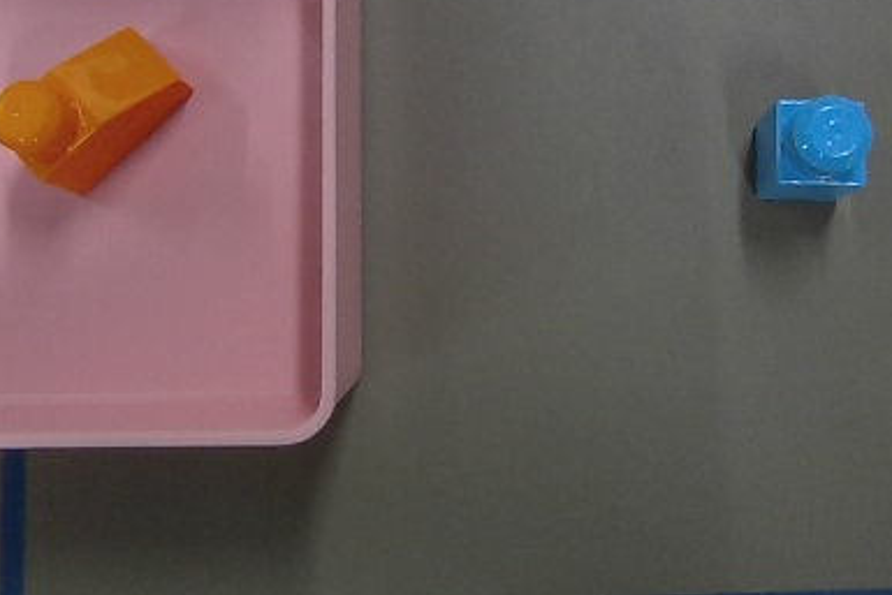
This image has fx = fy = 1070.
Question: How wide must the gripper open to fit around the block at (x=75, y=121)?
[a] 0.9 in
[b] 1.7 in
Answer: [b] 1.7 in

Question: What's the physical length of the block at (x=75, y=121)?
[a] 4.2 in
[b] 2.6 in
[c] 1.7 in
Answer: [b] 2.6 in

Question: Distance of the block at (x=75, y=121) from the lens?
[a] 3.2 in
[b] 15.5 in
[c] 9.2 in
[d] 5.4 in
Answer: [b] 15.5 in

